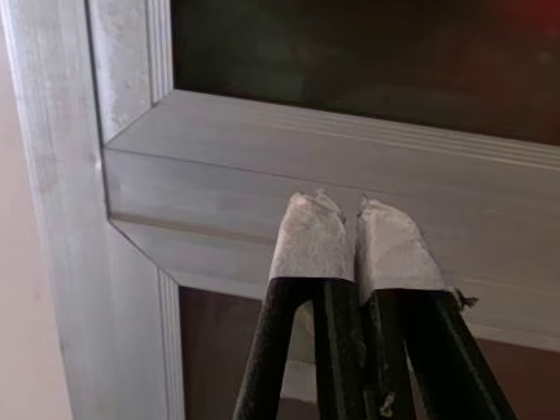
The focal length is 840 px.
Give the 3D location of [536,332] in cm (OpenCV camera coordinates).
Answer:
(10.9, 5.3, 35.6)

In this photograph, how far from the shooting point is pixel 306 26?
0.31 m

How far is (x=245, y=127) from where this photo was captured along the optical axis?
33.2 centimetres

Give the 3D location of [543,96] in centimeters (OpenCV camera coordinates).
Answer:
(9.7, -4.2, 31.1)

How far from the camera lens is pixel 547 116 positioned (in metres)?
0.31

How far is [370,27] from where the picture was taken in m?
0.31

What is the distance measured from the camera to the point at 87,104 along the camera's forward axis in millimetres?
340

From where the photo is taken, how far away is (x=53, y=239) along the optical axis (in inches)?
15.39

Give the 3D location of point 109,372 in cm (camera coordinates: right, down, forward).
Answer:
(-9.1, 8.6, 43.7)

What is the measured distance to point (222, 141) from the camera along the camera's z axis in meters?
0.34

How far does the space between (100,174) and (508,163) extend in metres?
0.17

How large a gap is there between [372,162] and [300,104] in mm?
36

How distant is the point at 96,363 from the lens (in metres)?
0.44

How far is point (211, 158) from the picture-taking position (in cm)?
34.4

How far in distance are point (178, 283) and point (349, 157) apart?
10.8cm
